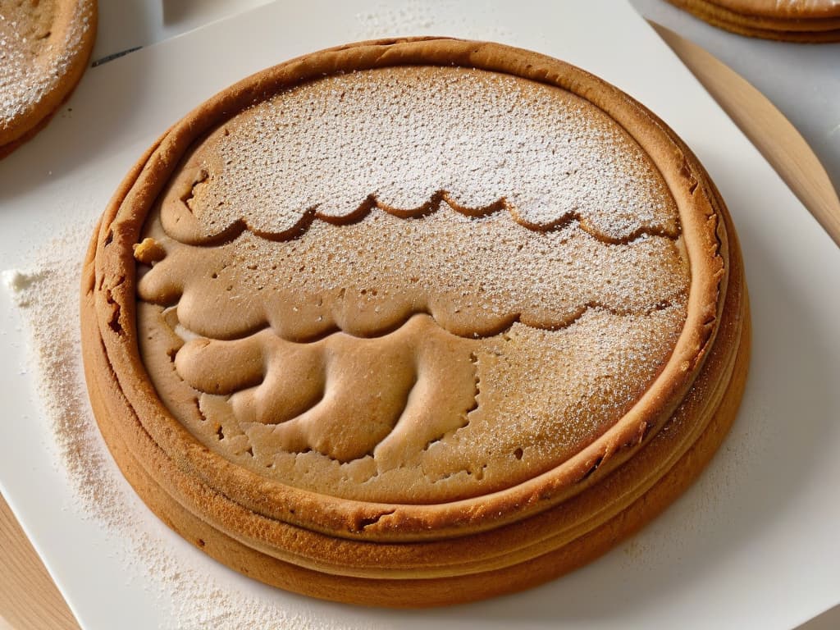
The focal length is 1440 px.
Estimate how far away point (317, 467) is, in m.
0.429
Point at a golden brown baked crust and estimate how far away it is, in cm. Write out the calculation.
Location: (425, 528)
Edges: (98, 408), (742, 372)
Apparent size = √((742 − 98)² + (408 − 372)²) = 645 px
True size ≈ 19.5 cm
Distance = focal length × true size ÷ apparent size = 1440 × 19.5 ÷ 645 = 43.5 cm
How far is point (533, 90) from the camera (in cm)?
49.9
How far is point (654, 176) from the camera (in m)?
0.478
